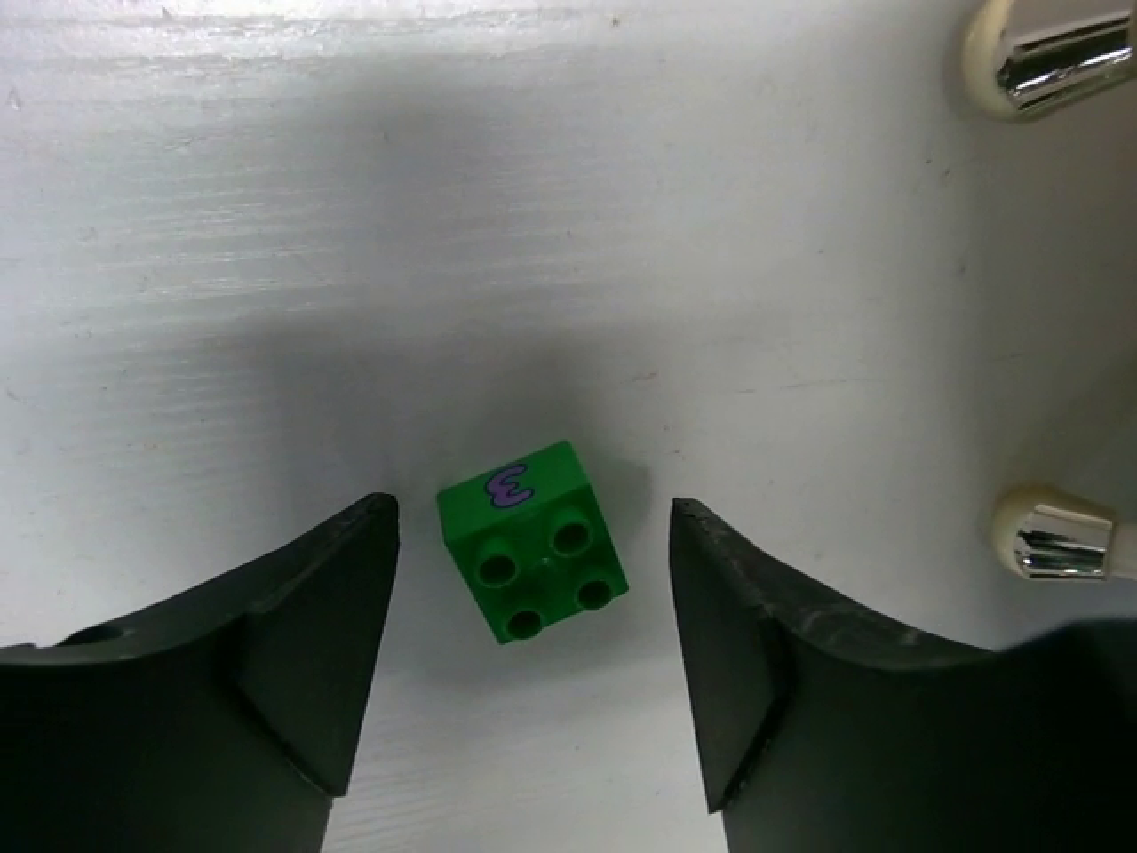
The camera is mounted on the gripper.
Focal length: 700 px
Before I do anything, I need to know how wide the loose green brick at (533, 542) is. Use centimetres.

My estimate is 3.1 centimetres.

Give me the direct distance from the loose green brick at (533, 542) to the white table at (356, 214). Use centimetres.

Best guess: 7.2 centimetres.

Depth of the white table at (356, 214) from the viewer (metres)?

I'd say 0.124 metres.

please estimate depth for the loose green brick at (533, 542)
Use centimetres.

It's 14.3 centimetres away.

